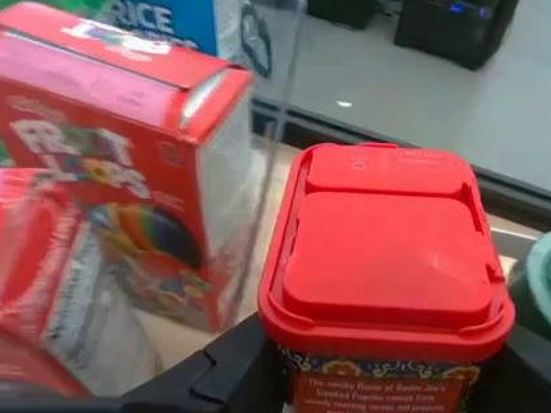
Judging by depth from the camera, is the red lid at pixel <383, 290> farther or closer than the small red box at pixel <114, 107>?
closer
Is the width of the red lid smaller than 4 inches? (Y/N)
Y
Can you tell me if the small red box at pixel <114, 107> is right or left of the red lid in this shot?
left
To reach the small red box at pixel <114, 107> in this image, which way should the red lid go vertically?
up
